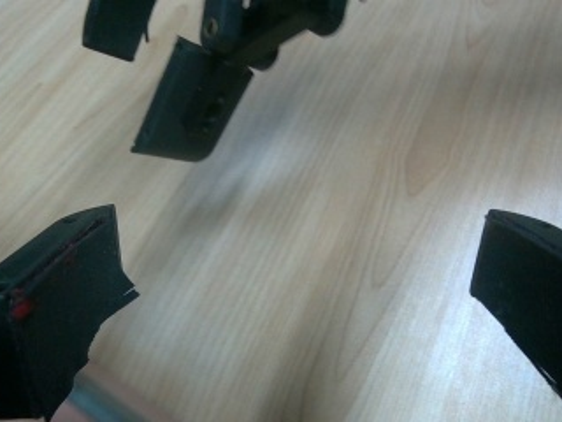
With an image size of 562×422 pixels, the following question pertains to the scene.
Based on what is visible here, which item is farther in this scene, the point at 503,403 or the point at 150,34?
the point at 150,34

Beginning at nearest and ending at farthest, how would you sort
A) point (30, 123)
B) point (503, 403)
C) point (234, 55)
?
1. point (234, 55)
2. point (503, 403)
3. point (30, 123)

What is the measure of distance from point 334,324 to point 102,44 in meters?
0.17

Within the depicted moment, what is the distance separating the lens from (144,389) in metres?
0.18

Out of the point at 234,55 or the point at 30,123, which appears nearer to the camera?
the point at 234,55

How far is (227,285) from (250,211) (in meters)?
0.04

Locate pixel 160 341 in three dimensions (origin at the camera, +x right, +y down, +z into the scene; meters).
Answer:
(-0.062, 0.067, 0.190)

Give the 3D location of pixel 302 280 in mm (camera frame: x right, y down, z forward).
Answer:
(11, 36, 201)

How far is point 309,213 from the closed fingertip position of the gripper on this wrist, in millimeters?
105

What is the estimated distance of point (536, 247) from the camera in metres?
0.08

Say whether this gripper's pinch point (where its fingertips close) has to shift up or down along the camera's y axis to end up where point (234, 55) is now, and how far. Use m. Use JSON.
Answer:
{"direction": "up", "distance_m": 0.049}

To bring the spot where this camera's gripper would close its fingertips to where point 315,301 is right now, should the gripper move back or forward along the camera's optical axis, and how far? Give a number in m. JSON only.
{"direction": "forward", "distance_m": 0.082}

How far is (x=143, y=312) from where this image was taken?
198 mm

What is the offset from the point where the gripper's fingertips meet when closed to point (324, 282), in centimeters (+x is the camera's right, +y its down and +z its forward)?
(1.8, 3.0, 8.7)

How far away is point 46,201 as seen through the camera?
0.762 ft

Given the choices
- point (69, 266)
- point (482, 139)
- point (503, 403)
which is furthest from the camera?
point (482, 139)

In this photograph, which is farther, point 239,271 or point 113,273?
point 239,271

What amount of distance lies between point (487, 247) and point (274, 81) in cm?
20.6

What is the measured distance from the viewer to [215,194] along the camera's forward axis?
227 millimetres

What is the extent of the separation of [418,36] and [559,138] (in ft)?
0.37

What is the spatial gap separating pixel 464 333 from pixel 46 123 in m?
0.29

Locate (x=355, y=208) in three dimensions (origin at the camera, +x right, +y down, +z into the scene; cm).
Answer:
(4.2, -0.1, 21.7)

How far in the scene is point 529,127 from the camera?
234 mm

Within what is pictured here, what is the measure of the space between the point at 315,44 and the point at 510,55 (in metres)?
0.13

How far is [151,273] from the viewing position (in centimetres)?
20.7

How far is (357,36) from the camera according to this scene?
277 millimetres

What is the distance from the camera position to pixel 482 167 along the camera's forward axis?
224 mm
